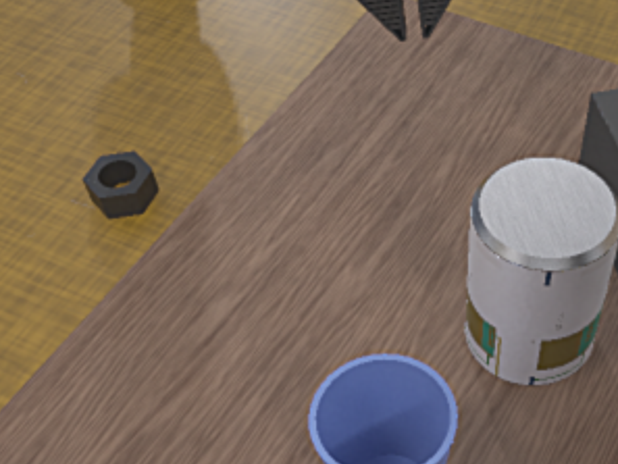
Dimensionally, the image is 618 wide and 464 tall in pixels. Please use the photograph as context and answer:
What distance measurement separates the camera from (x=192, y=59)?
719mm

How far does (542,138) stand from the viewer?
0.625 meters

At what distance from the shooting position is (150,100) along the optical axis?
692 millimetres

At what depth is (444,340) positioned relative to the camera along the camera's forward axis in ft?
1.721

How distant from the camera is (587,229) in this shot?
0.425m

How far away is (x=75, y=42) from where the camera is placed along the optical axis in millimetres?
745

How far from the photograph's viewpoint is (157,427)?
509 millimetres

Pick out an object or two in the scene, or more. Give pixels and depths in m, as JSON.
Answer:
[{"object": "can", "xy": [539, 267], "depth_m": 0.418}, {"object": "nut", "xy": [117, 175], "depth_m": 0.633}]

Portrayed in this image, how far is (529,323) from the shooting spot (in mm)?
451
